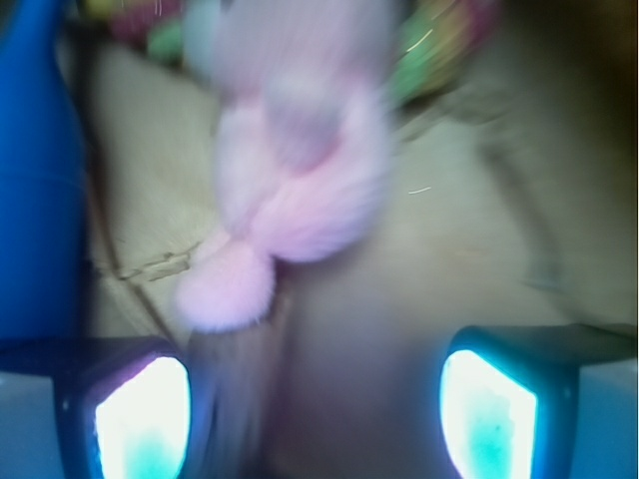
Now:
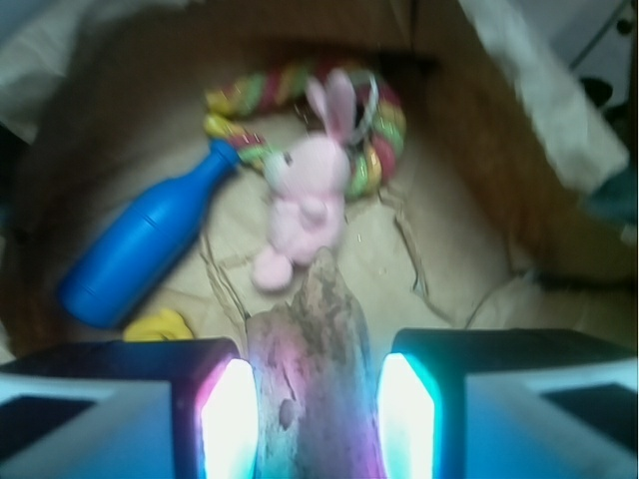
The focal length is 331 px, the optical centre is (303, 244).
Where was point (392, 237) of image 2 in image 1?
[483, 181]
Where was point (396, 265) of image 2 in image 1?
[496, 240]
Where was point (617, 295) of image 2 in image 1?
out of view
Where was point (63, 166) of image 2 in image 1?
out of view
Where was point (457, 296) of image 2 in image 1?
[608, 288]
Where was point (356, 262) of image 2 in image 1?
[416, 241]
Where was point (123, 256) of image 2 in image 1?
out of view
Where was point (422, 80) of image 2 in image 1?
out of view
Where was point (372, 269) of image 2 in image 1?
[450, 252]
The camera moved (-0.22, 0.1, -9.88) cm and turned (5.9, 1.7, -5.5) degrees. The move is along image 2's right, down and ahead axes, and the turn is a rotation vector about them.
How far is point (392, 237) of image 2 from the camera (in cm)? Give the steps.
Match in image 1: (483, 181)
Lens distortion: small
Without the rotation = (483, 181) rotated by (-5.9, -1.7, 5.5) degrees = (472, 233)
Disparity in x = 472 - 392 = 80 px
Pixels from centre = 472 - 303 = 169 px
Depth = (focal length · move right - pixels from centre · move ahead) / disparity = (331 · (-0.22) - 169 · (-9.88)) / 80 = (-72.82 - (-1669.72)) / 80 = 1596.9 / 80 = 20.0 cm
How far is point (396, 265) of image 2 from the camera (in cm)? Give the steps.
Match in image 1: (496, 240)
Lens distortion: small
Without the rotation = (496, 240) rotated by (-5.9, -1.7, 5.5) degrees = (482, 292)
Disparity in x = 482 - 396 = 86 px
Pixels from centre = 482 - 303 = 179 px
Depth = (focal length · move right - pixels from centre · move ahead) / disparity = (331 · (-0.22) - 179 · (-9.88)) / 86 = (-72.82 - (-1768.52)) / 86 = 1695.7 / 86 = 19.7 cm
